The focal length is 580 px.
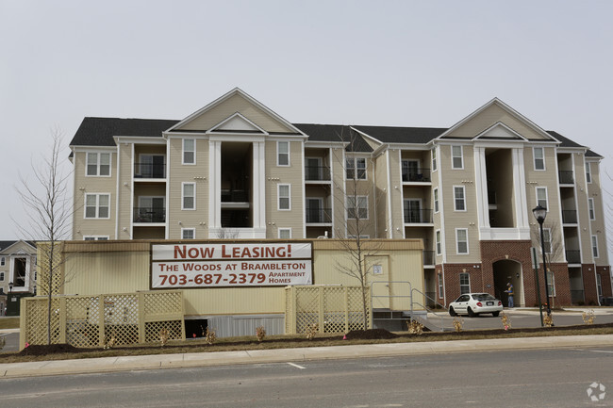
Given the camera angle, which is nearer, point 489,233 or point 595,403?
point 595,403

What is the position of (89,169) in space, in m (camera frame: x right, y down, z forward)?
(-15.99, -2.57, 42.31)

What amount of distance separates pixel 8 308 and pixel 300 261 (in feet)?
160

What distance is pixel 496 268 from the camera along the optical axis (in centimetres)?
4588

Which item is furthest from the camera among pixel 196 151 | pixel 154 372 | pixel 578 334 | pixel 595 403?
pixel 196 151

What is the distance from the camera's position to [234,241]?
2181 centimetres

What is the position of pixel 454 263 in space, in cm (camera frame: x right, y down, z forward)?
(1063, 428, 4144)

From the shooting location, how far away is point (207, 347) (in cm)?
1648

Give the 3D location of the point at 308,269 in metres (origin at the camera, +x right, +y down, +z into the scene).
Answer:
(0.09, 2.55, 22.20)

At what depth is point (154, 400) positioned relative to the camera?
9.17 metres

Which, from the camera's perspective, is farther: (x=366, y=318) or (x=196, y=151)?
(x=196, y=151)

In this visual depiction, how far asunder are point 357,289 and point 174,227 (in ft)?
70.9

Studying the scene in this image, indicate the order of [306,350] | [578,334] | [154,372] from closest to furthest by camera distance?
1. [154,372]
2. [306,350]
3. [578,334]

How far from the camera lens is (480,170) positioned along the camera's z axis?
42938 mm

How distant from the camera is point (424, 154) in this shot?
46469 mm

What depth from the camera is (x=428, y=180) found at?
45.1 m

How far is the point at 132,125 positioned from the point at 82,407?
129 ft

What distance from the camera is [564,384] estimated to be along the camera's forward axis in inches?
379

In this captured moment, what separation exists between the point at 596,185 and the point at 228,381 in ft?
157

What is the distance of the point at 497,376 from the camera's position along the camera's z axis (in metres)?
10.8

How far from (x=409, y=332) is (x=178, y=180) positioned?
2480 centimetres

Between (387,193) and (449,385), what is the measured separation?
3497cm

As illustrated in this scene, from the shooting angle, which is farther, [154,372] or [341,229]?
[341,229]
